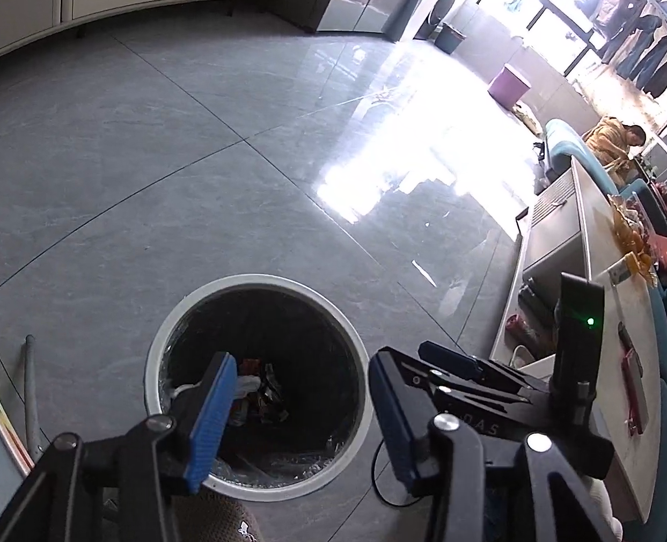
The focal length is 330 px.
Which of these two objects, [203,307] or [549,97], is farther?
[549,97]

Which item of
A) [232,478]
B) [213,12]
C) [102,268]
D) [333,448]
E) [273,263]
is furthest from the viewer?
[213,12]

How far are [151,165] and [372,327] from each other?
645 mm

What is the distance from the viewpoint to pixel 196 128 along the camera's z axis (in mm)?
792

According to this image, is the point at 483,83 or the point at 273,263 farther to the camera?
the point at 483,83

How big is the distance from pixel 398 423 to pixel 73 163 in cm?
86.1

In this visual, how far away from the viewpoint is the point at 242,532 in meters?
0.367

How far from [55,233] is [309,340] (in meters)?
0.567

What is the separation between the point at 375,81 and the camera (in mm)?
1435

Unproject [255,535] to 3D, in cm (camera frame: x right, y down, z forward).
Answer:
(-10.9, 40.9, 37.8)

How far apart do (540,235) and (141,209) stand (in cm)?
113.0

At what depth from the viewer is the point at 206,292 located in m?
0.330

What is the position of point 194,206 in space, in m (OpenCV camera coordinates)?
(-0.306, -0.145, 0.676)

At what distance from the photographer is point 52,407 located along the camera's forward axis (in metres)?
0.364

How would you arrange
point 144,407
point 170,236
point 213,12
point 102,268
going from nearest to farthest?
point 144,407 < point 102,268 < point 170,236 < point 213,12

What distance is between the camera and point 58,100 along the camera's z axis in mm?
626

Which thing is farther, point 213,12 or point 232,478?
point 213,12

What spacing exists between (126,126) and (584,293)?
968 mm

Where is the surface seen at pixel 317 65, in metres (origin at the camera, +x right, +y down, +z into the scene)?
(-0.053, -0.922, 1.275)

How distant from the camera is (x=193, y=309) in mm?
322

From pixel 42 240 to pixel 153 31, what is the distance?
1.084m

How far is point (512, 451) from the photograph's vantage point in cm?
7.2

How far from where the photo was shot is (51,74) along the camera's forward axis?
65.1cm
